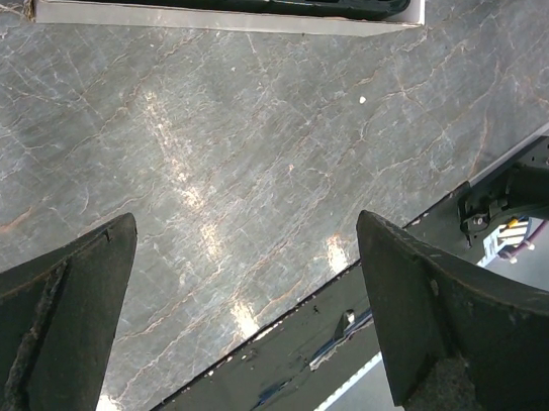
Q: Can you tell me which way the gripper should slide sideways to avoid the white box at pixel (40, 9)?
A: Right.
Q: With a forward move of 20 cm, do the fingertips end up beyond where they'd be level with the white box at pixel (40, 9)?
A: Yep.
